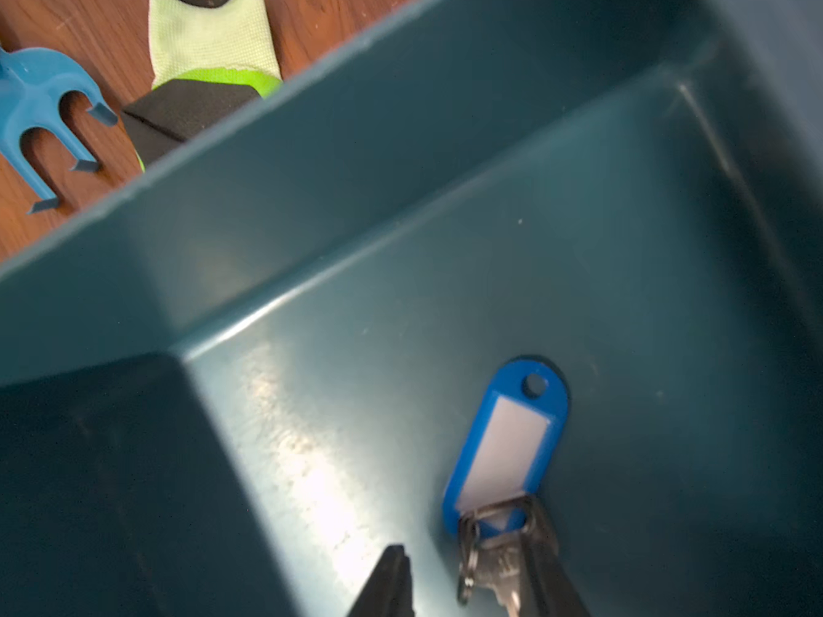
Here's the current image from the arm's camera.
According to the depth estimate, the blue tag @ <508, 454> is 11.1cm from the camera.
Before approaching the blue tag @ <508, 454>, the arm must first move 1.6cm to the right and 1.1cm up.
